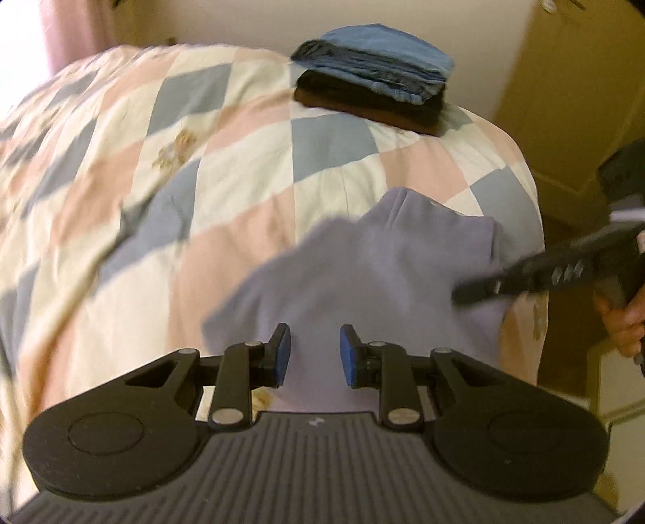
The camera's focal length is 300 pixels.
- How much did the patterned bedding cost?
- Can't tell from the photo.
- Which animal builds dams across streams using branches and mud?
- The beaver.
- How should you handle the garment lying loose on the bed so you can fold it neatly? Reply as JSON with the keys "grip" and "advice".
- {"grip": "gentle pinch on an edge of the fabric", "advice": "Spread it flat first, then fold it slowly without dragging the bedding along."}
- Need to know the nearer one: the surface at (151, 173) or the surface at (466, 255). Tell me briefly.
- That would be the surface at (466, 255).
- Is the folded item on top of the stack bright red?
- No, it's blue.
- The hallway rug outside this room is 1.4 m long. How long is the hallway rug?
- The hallway rug is 1.4 m long.
- Depth reading at the surface at (486, 84)? (Unit: inches) Tell me briefly.
- Around 42.5 inches.
- how far away is the checked quilt @ (242, 133) from the camera in this shot
(Unit: inches) Tell me briefly.
- Somewhere near 15.7 inches.
- Find out if the surface at (263, 70) is farther than 8.2 inches from the camera
- Yep
